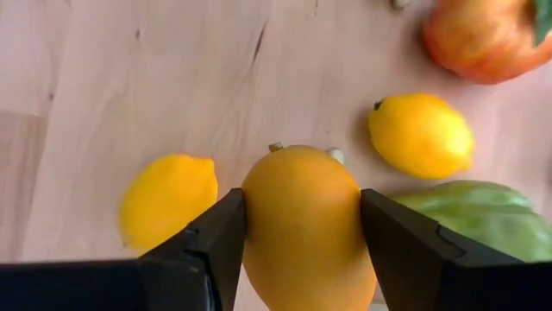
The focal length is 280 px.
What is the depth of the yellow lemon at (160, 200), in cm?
16.2
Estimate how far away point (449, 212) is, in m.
0.168
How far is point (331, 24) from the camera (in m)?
0.210
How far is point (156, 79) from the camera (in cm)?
20.2
